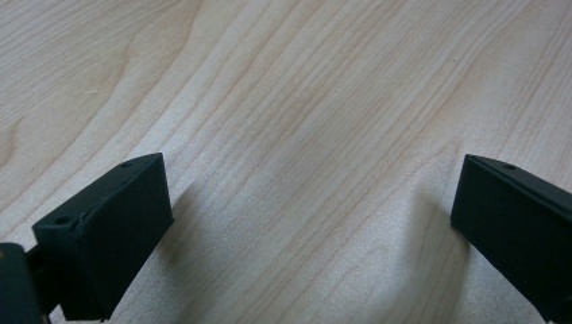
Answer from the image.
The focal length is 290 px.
1. Tell me how far into the scene the spot at pixel (279, 176) sits, measured from the camera. Use a full sentence.
The estimated depth of the spot at pixel (279, 176) from the camera is 4.0 in.
2. Tell me how far into the scene the spot at pixel (261, 288) sits, measured from the camera. Use a full sentence.
The spot at pixel (261, 288) is at a depth of 3.5 in.
3. How far are the spot at pixel (279, 176) and the spot at pixel (261, 288) from each other? Use a full sentence.
The segment joining the spot at pixel (279, 176) and the spot at pixel (261, 288) has a length of 1.4 in.
4. what depth is the spot at pixel (420, 272) at
Use a full sentence.
In this image, the depth of the spot at pixel (420, 272) is roughly 3.5 in.
5. How long would a straight line from the spot at pixel (225, 141) to the spot at pixel (420, 272) be? Use a full sentence.
As the crow flies, the spot at pixel (225, 141) to the spot at pixel (420, 272) is 3.1 in.
6. depth of the spot at pixel (225, 141)
Use a full sentence.
The spot at pixel (225, 141) lies at roughly 4.3 in from the camera.
